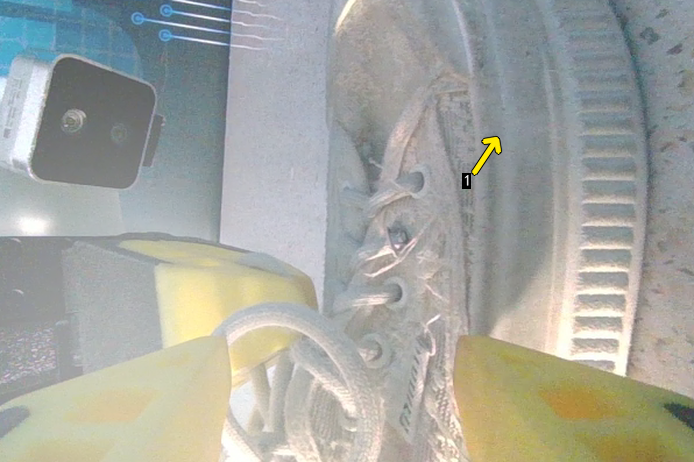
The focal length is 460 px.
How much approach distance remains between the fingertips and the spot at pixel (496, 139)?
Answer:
Approximately 0.026 metres.
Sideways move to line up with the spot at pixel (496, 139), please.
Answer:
0.034 metres right.
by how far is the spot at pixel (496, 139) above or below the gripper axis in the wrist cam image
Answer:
0.038 metres up.
